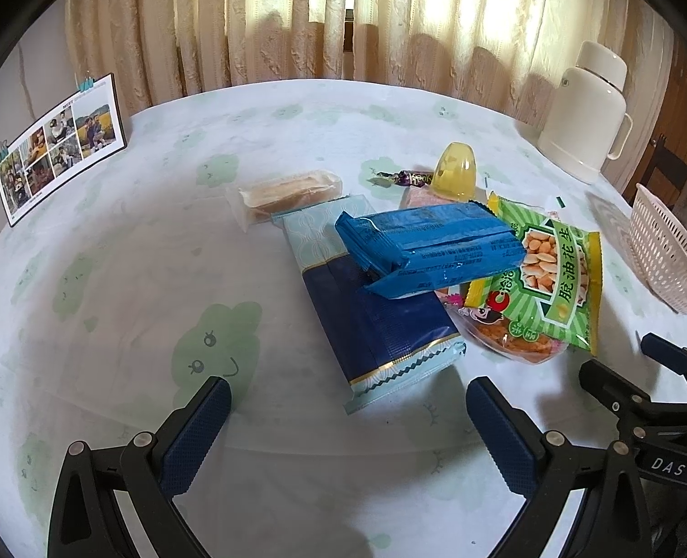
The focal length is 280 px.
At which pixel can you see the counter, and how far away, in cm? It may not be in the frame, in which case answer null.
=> 123,271, 14.9 cm
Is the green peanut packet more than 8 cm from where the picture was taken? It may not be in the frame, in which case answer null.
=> Yes
